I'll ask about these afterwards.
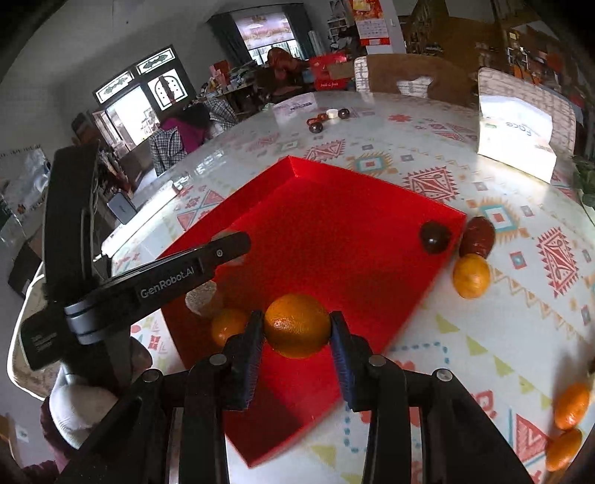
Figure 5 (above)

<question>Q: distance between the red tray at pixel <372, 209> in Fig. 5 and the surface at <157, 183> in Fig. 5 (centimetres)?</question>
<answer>61.7</answer>
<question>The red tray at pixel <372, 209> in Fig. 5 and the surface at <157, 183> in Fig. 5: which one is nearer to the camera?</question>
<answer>red tray at pixel <372, 209> in Fig. 5</answer>
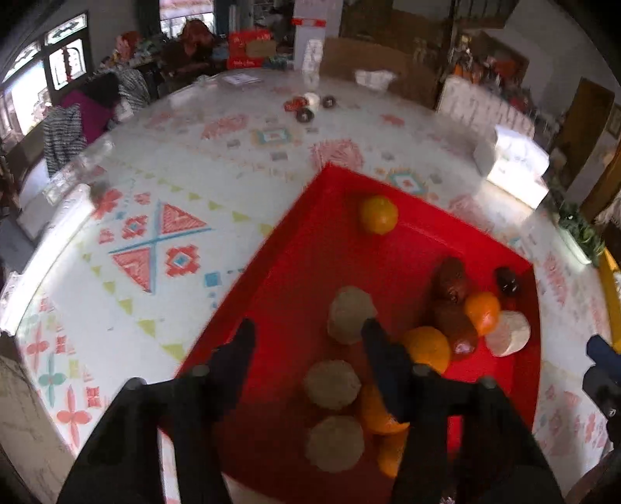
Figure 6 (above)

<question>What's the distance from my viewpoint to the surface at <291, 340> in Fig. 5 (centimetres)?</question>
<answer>10.1</answer>
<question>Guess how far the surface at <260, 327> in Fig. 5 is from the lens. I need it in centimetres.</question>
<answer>10.3</answer>
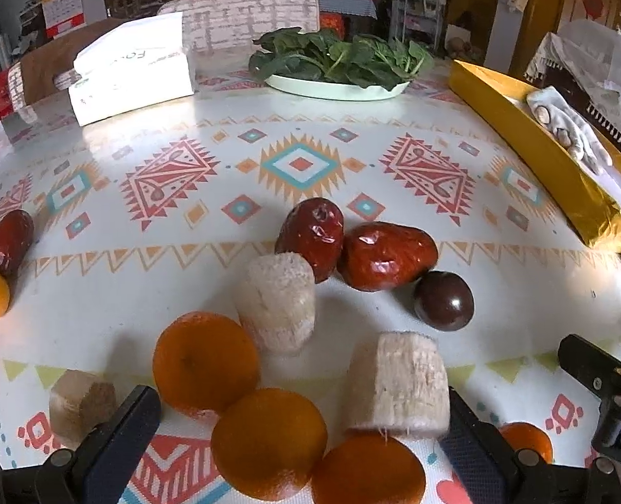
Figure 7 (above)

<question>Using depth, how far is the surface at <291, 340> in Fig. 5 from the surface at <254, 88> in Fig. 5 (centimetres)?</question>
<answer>381.8</answer>
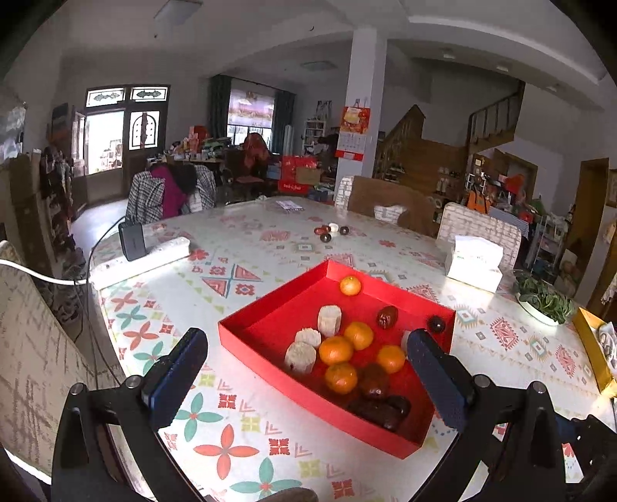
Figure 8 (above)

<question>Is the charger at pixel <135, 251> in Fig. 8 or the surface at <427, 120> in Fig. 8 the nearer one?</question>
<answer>charger at pixel <135, 251> in Fig. 8</answer>
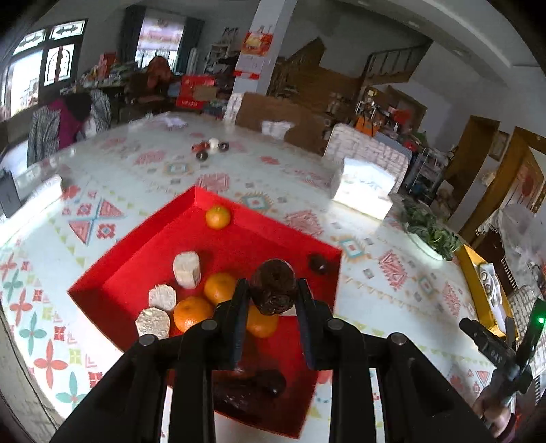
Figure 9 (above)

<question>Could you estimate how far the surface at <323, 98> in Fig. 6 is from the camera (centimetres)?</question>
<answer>35.5</answer>
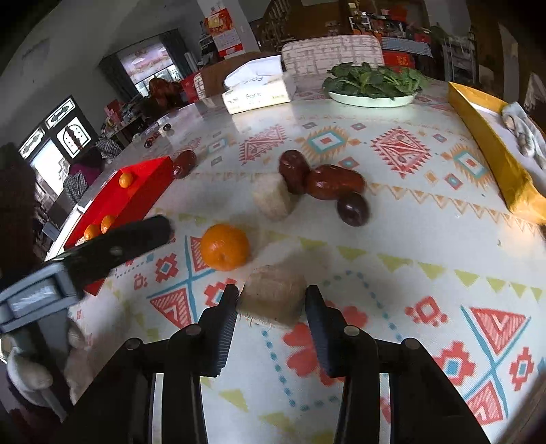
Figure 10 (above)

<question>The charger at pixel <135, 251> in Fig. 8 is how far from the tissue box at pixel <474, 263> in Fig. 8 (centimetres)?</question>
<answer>69.1</answer>
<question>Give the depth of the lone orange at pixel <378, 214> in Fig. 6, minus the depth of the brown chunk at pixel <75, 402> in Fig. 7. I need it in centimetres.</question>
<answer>10.9</answer>
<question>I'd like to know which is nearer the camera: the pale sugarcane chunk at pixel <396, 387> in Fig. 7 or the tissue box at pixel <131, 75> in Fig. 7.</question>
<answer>pale sugarcane chunk</answer>
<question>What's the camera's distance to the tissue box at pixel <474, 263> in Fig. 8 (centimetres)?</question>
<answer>43.9</answer>
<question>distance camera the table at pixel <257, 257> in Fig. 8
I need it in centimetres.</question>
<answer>47.1</answer>
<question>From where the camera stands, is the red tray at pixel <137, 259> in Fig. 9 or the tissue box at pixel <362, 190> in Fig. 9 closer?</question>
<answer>red tray</answer>
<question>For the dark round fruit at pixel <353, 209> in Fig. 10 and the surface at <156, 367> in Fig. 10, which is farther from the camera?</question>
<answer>dark round fruit at pixel <353, 209> in Fig. 10</answer>
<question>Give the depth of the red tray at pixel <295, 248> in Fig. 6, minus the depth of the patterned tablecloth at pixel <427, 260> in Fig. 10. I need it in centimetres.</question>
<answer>7.1</answer>
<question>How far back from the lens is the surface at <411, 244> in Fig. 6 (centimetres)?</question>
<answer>19.9</answer>
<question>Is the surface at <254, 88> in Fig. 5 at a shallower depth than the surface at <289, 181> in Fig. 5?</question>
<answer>nope</answer>
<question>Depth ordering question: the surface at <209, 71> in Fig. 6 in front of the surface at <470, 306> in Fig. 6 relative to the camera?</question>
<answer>nope</answer>
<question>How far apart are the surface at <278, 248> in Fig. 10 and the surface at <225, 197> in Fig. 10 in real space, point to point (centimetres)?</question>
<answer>9.8</answer>
